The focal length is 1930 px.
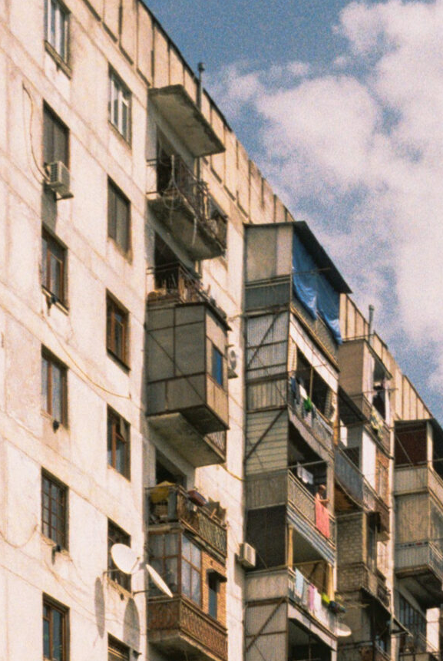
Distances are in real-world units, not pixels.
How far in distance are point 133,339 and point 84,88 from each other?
5.86 m

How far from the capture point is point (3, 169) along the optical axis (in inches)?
1567

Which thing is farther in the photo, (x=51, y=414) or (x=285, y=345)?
(x=285, y=345)

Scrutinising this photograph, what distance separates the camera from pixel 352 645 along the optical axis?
56.4 metres

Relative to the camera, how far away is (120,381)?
44.2 metres

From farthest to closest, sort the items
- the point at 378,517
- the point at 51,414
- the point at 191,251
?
the point at 378,517 > the point at 191,251 > the point at 51,414

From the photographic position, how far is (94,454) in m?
42.1

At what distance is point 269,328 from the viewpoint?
52.2 metres

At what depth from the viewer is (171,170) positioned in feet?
159

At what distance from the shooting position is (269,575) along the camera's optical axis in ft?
163

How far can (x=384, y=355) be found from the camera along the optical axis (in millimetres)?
65129

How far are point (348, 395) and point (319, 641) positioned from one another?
907cm

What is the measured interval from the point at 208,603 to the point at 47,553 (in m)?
7.77

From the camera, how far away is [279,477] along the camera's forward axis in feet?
167

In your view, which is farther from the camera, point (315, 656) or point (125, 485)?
point (315, 656)

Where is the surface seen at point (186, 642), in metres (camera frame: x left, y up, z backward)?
(0.79, -7.08, -43.50)

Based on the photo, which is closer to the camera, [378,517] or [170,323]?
[170,323]

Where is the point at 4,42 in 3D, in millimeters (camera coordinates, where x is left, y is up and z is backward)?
(4543, 6004, -40854)

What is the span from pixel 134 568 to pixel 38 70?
1113 cm

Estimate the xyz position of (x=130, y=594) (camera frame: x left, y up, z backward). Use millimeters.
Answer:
(2029, -5903, -42899)

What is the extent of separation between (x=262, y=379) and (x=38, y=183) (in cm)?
1232

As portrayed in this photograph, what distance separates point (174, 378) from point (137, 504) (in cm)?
328

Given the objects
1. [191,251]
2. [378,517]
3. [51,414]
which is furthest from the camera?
[378,517]
